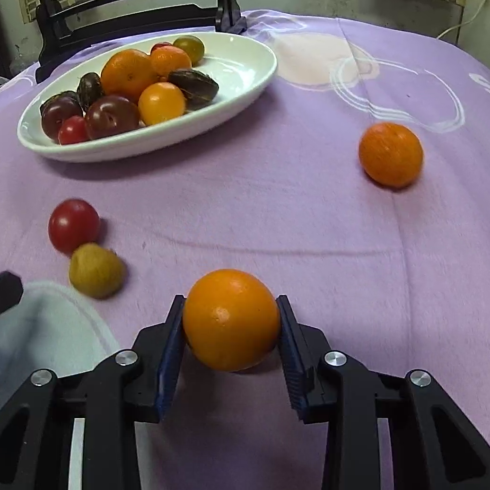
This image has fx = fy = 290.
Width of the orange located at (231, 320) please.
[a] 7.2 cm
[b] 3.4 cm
[b]
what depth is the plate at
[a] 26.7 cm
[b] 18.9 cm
[a]
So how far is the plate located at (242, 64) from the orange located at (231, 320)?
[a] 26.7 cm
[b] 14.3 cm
[a]
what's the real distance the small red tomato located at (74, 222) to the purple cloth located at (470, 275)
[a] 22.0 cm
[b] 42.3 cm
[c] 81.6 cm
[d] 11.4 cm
[a]
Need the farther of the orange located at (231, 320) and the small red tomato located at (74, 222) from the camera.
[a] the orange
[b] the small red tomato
[b]
